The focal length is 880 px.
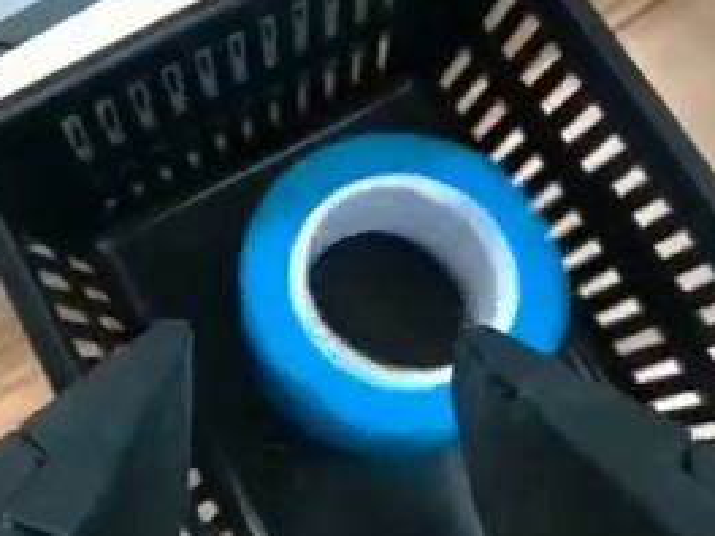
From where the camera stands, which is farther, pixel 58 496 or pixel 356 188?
pixel 356 188

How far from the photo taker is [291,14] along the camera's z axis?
0.162m

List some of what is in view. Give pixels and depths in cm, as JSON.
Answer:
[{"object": "blue tape roll", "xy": [399, 285], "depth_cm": 19.7}]

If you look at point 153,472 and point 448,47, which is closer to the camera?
point 153,472

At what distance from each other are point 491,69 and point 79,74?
8.4 centimetres

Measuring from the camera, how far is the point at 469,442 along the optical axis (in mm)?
104

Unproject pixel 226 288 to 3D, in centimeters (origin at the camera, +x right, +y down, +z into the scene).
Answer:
(-2.9, 0.4, 19.2)

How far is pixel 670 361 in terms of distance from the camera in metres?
0.181

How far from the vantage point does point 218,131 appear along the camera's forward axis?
181 mm

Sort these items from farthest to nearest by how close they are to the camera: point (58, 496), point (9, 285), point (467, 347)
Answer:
point (9, 285) > point (467, 347) > point (58, 496)

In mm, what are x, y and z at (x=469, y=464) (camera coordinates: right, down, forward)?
(13, 22, 104)

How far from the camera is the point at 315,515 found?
0.185 m

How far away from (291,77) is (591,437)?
119mm

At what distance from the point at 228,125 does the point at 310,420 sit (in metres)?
0.063

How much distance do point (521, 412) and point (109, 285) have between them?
0.395ft

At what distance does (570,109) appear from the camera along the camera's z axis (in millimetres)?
168

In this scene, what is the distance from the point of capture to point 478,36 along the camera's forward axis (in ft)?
0.593

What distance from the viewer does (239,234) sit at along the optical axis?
0.195m
